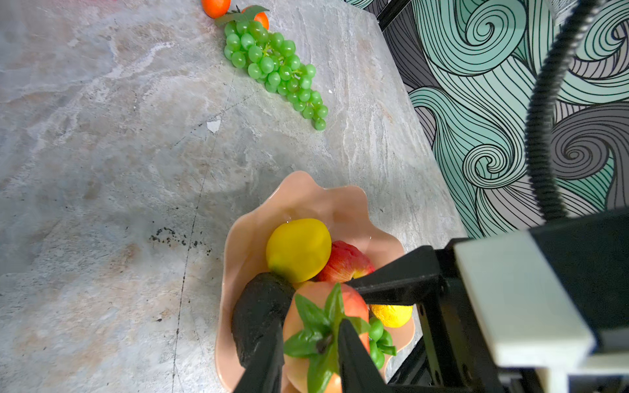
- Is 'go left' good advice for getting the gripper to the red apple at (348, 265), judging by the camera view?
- No.
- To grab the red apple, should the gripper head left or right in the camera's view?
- Right.
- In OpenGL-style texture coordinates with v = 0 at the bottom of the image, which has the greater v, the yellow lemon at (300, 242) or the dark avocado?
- The yellow lemon.
